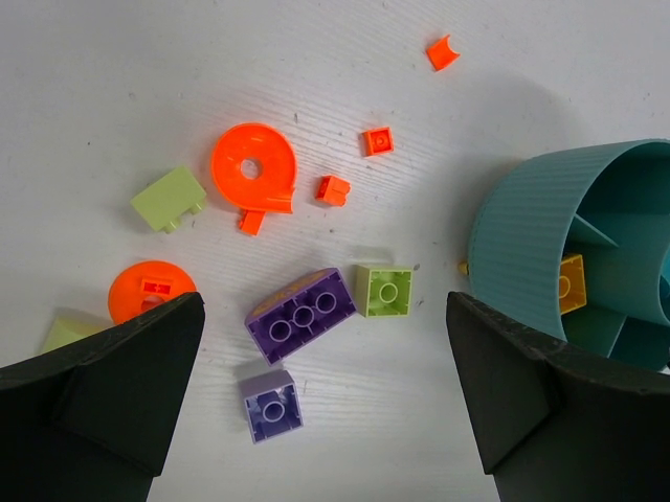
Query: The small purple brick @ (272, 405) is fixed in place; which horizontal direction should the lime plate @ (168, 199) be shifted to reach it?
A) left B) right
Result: B
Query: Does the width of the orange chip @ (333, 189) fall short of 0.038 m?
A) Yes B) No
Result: A
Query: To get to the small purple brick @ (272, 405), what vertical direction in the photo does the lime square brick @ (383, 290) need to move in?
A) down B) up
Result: A
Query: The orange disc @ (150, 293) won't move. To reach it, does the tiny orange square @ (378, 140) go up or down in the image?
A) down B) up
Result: A
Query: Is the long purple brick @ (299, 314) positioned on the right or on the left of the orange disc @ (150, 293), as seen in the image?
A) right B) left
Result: A
